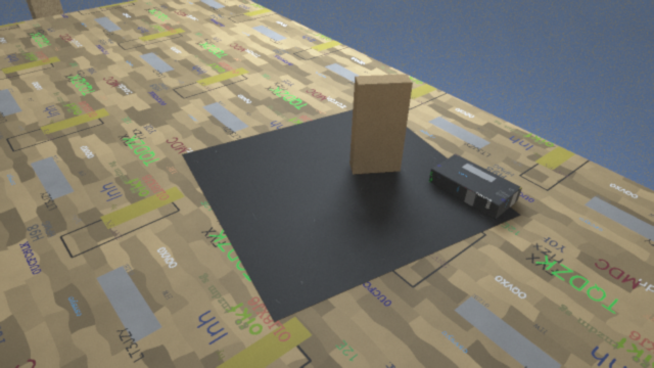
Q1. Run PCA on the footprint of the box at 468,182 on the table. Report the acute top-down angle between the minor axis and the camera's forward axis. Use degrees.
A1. 47

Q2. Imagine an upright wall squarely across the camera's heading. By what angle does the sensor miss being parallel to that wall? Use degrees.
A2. 38

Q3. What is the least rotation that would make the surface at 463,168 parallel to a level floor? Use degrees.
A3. 0

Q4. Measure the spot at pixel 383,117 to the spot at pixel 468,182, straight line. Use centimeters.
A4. 11.3

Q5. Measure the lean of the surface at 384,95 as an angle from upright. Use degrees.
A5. 0

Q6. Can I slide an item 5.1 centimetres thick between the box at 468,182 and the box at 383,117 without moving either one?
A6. No.

